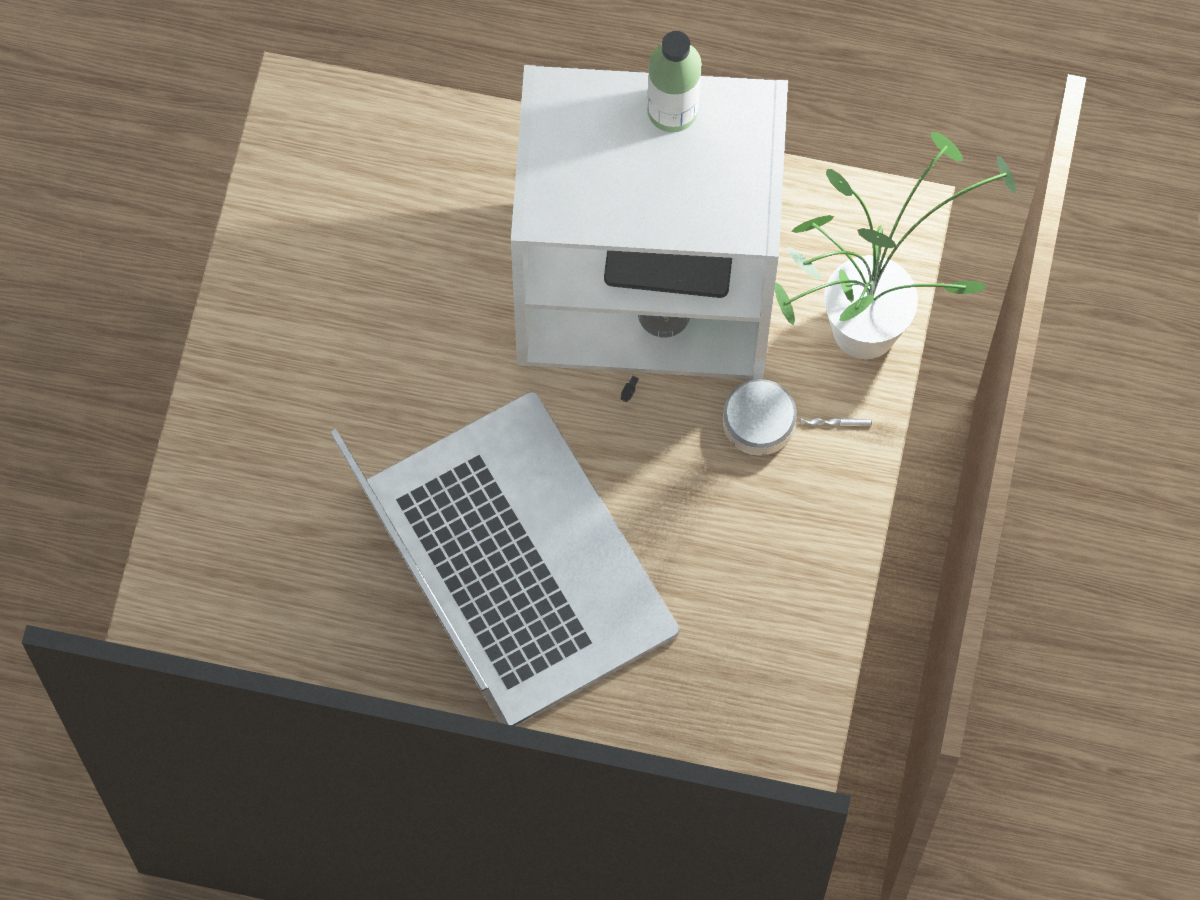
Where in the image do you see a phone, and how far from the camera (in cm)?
[669,273], 415.3 cm

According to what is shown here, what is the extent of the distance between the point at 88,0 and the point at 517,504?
4.476 feet

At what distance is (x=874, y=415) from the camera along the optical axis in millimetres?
4315

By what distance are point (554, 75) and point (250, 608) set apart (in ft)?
2.346

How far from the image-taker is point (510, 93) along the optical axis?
5.203 meters

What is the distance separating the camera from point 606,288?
4.156 m

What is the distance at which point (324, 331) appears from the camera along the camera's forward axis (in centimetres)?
434.8

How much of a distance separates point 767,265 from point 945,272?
115.8 cm

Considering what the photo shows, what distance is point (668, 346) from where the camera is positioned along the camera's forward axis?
433.0cm

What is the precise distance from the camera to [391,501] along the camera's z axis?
4265mm

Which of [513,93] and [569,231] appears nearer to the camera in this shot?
[569,231]

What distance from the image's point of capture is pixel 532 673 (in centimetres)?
419.6

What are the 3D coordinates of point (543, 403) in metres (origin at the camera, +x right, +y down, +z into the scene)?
(-0.066, -0.054, 4.308)

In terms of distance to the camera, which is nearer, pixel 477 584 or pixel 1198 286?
pixel 477 584

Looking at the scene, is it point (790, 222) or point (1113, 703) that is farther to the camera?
point (1113, 703)

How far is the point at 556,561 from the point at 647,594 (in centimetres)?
11.2

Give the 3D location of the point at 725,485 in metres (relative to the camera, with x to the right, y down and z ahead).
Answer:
(0.146, 0.041, 4.286)

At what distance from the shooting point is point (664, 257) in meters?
4.160
